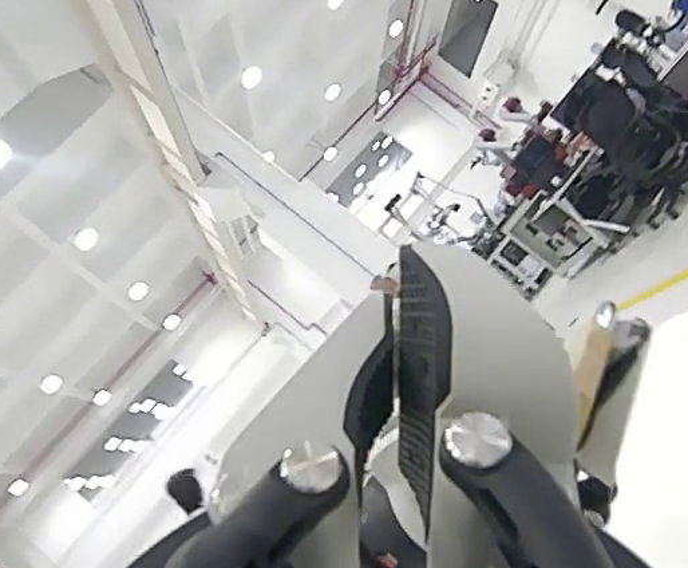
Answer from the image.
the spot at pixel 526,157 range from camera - 466.4 cm
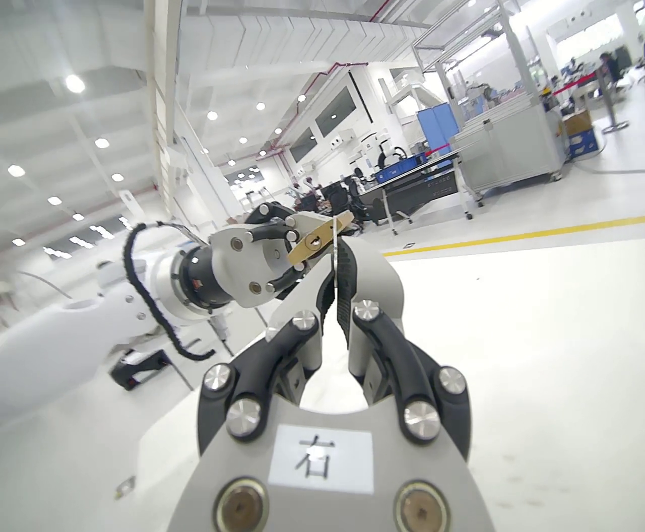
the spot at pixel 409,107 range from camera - 577.5 cm
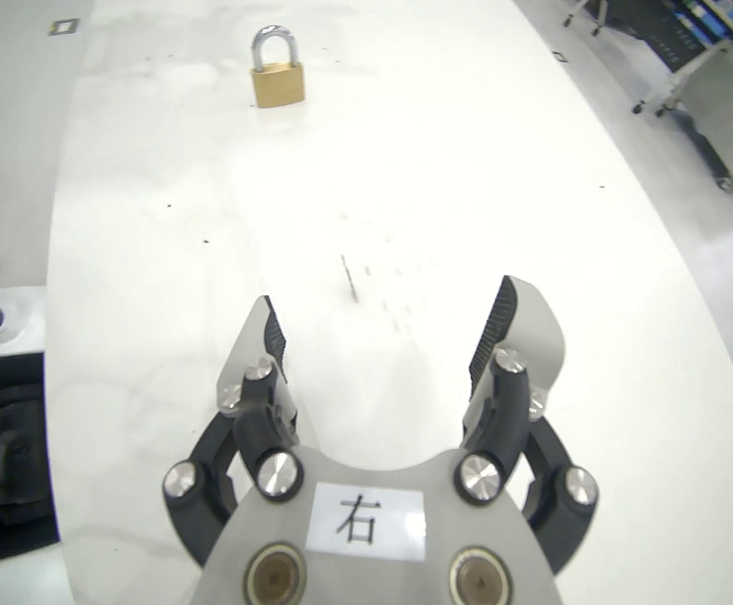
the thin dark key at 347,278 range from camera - 20.4 cm
